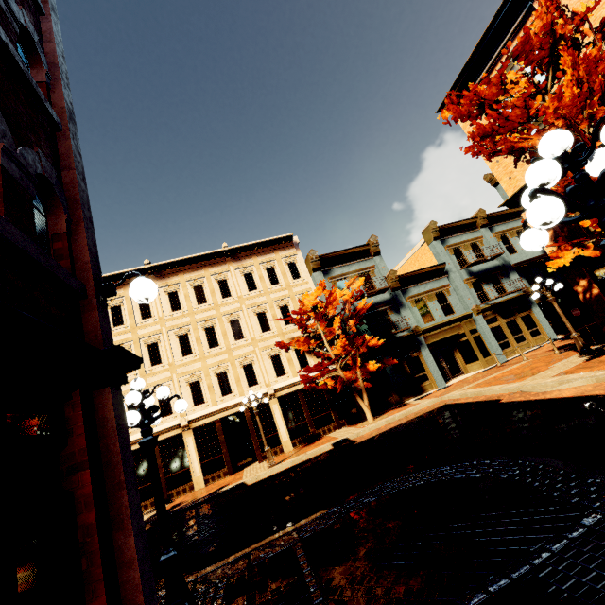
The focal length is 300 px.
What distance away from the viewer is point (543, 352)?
19.4 meters

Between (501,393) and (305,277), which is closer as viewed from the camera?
(501,393)

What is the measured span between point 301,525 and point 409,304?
17773mm

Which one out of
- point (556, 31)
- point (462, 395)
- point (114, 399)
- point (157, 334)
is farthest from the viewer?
point (157, 334)

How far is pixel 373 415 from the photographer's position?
18.1m

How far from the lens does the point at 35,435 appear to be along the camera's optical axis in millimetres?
2289

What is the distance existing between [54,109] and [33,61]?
774mm

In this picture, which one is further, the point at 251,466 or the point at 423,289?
the point at 423,289

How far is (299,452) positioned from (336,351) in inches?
219

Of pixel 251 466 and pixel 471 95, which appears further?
pixel 251 466

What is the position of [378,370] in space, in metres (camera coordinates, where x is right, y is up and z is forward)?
(4.44, -3.95, 17.66)

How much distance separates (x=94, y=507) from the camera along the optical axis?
2469 millimetres

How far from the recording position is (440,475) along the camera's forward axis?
6348 millimetres

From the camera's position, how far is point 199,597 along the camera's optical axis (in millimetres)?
4895

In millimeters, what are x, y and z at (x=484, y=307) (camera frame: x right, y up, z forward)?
(13216, -378, 21969)

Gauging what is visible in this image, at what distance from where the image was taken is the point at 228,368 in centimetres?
1850

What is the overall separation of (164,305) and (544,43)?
20.5 meters

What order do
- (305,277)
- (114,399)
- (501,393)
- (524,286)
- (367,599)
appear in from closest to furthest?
(114,399) → (367,599) → (501,393) → (305,277) → (524,286)

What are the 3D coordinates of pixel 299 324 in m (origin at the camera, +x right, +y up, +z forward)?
(-0.19, -1.28, 17.44)

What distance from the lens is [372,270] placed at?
22.0 m

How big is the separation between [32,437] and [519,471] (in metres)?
6.82

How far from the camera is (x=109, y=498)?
271 cm

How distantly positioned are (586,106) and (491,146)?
2.77m
